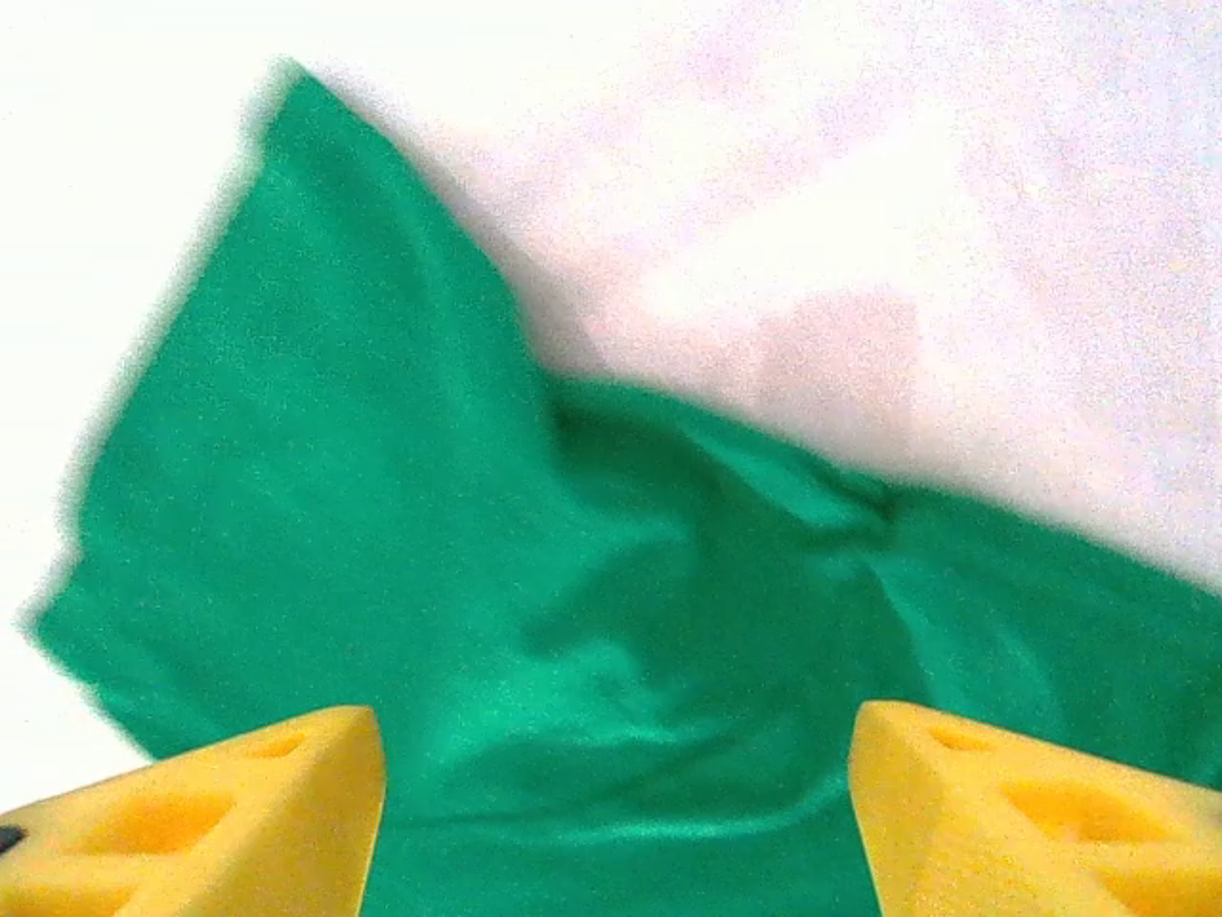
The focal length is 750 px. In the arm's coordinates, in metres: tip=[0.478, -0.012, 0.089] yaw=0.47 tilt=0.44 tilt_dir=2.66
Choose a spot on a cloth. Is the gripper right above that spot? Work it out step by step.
Cloth: pixel (382, 478)
Going straight down, the gripper lands at: (699, 592)
Error right in the picture ≈ -0.076 m
Error up in the picture ≈ 0.023 m
Picture right, in the arm's axes = (cos(yaw), sin(yaw)) = (cos(0.47), sin(0.47)) = (0.892, 0.453)
Picture up, in the arm's axes = (-sin(yaw), cos(yaw)) = (-0.453, 0.892)
Move = error right × picture right + error up × picture up = -0.076 × (0.892, 0.453) + 0.023 × (-0.453, 0.892) = (-0.078, -0.014) m
Target = tip + move = (0.478, -0.012) + (-0.078, -0.014) = (0.400, -0.026) m
Length of the move = √((-0.078)² + (-0.014)²) = 0.079 m
Lined up (within 0.02 m)? 0.079 ≥ 0.02, so no
